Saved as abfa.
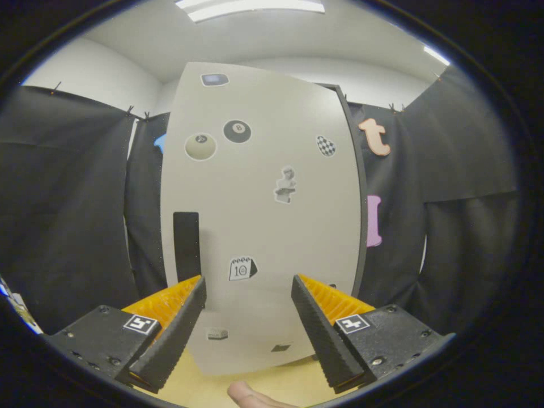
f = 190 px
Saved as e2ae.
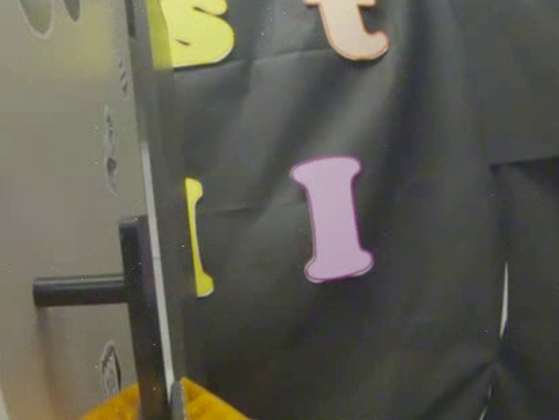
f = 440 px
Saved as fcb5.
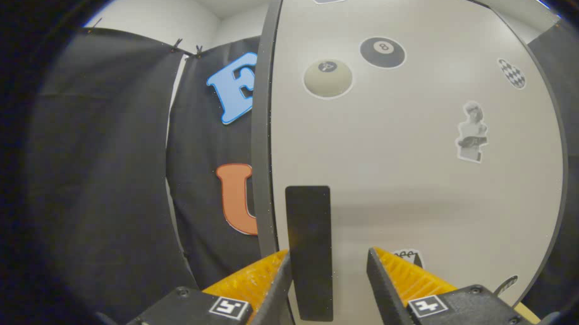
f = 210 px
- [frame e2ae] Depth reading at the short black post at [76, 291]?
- Roughly 118 millimetres.
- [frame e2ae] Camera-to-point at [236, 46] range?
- Roughly 982 millimetres.
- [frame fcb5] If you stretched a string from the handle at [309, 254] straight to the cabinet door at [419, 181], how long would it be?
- Roughly 107 millimetres.
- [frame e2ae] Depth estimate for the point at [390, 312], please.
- Roughly 1031 millimetres.
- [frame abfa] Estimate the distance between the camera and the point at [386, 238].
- Roughly 872 millimetres.
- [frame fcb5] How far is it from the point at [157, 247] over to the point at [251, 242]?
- Roughly 527 millimetres.
